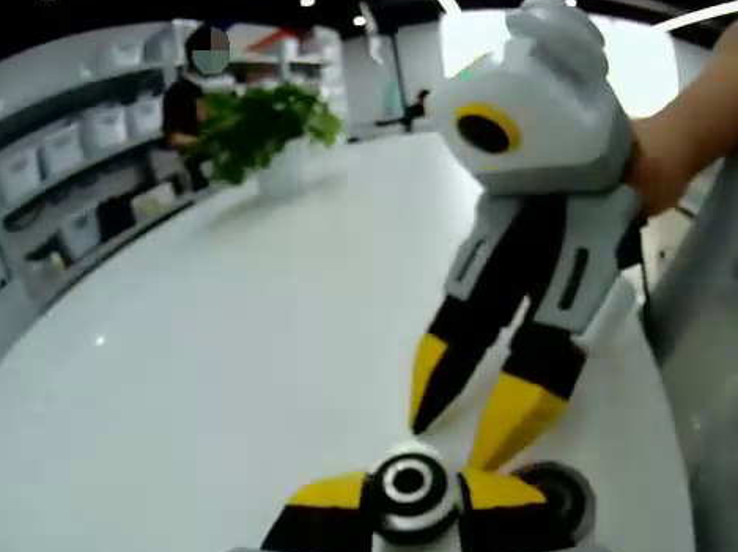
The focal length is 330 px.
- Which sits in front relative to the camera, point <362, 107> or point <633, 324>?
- Point <633, 324>
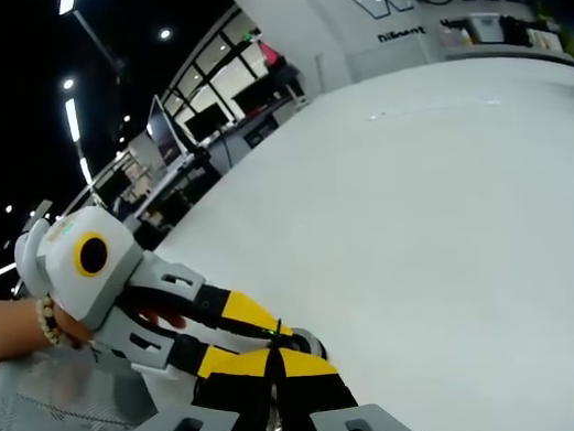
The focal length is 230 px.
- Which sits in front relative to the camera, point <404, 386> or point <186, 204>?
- Point <404, 386>
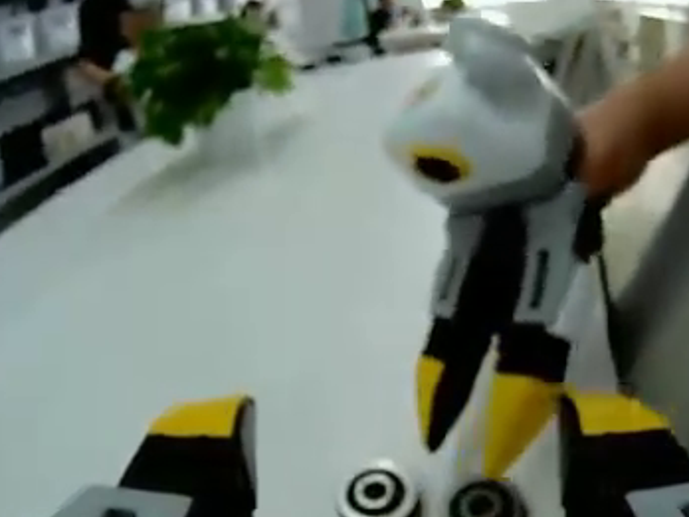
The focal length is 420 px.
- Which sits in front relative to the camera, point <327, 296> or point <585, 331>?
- Point <585, 331>
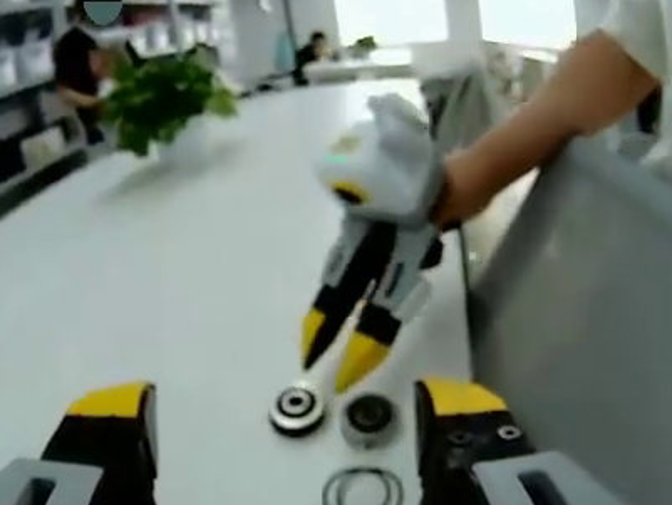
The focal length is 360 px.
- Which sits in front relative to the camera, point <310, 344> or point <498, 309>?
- Point <310, 344>
